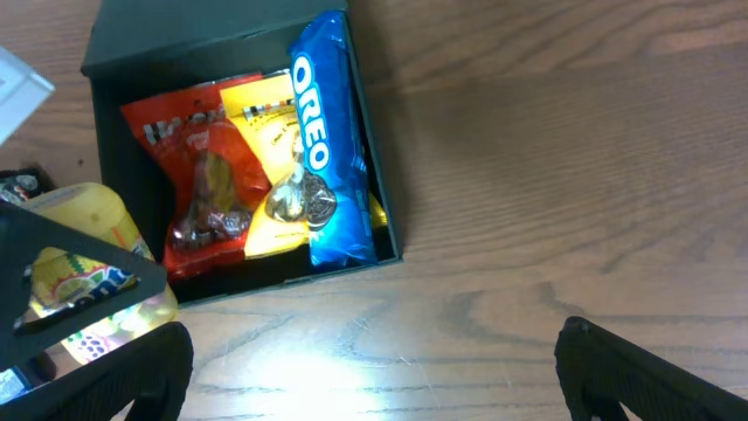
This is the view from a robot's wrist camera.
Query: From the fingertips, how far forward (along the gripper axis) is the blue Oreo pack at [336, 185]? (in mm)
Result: approximately 159 millimetres
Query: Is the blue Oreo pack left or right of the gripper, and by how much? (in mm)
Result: left 23 millimetres
